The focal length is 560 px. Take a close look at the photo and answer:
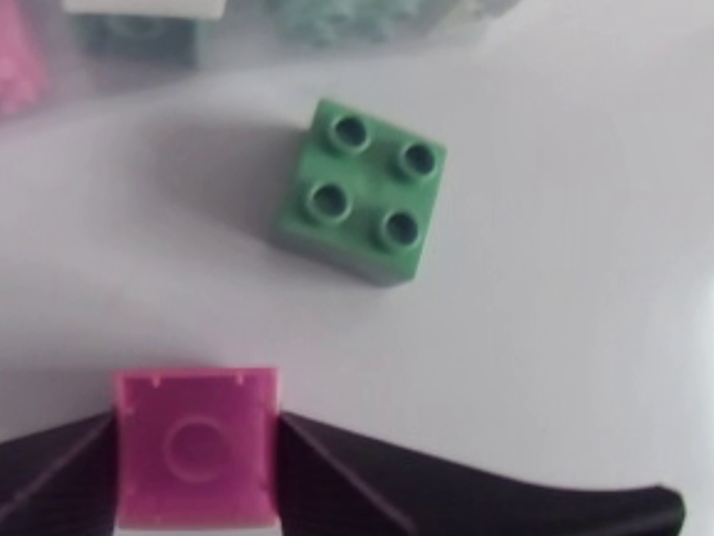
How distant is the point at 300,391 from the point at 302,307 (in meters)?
0.019

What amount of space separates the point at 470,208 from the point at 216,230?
6.6cm

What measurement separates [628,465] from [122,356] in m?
0.148

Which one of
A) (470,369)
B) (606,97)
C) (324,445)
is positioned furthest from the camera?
(606,97)

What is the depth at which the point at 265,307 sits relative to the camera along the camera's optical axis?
127 mm

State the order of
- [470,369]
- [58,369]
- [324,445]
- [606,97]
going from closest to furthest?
[324,445] < [58,369] < [470,369] < [606,97]

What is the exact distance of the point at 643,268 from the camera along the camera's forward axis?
0.160 meters

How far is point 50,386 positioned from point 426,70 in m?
0.127

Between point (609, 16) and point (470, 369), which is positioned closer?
point (470, 369)

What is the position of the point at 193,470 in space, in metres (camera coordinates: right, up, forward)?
(-0.028, -0.037, 0.095)

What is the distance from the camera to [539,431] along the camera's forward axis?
14.3cm

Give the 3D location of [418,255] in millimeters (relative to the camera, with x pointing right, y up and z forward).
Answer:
(13, 3, 119)

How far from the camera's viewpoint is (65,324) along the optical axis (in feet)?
0.375

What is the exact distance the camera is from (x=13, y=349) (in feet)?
0.360

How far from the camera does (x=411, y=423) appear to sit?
5.23 inches

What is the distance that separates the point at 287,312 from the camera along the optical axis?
12.8 cm

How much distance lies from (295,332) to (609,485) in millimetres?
106

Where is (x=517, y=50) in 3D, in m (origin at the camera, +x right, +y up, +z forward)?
(0.053, 0.065, 0.159)

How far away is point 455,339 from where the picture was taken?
5.47 inches

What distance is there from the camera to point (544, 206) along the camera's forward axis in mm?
152

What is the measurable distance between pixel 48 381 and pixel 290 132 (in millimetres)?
84

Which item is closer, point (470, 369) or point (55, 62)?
point (55, 62)

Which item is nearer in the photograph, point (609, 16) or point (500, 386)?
point (500, 386)
